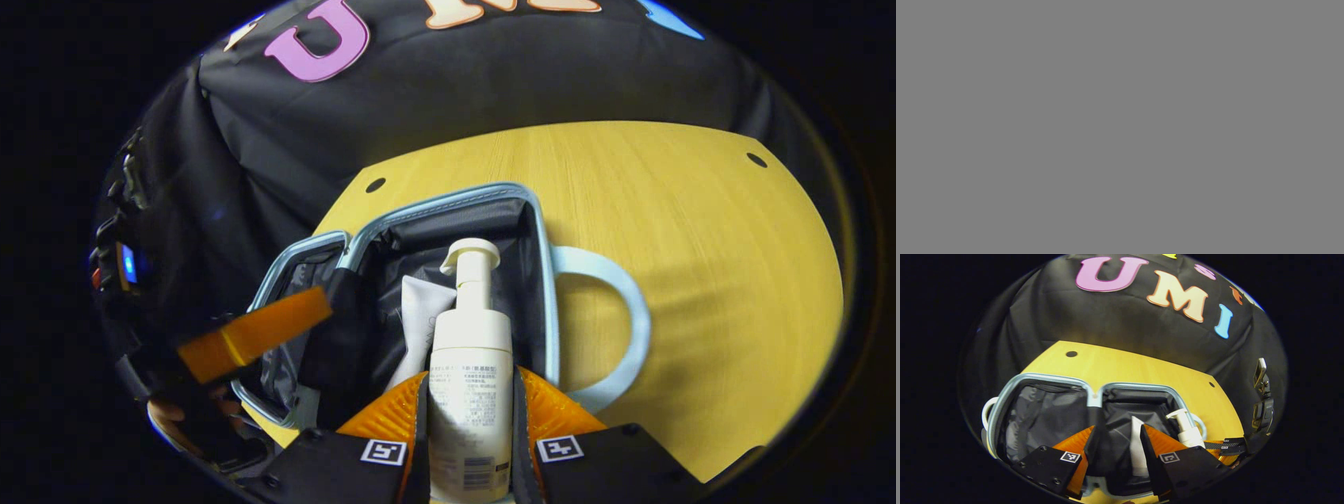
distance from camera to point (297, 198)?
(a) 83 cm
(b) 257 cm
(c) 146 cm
(a)
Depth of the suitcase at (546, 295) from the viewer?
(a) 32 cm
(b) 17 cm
(b)
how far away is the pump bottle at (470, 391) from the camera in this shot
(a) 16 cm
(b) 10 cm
(b)
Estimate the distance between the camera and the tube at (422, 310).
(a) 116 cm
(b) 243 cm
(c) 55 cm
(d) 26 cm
(d)
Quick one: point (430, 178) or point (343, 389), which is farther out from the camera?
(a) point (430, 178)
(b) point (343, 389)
(a)
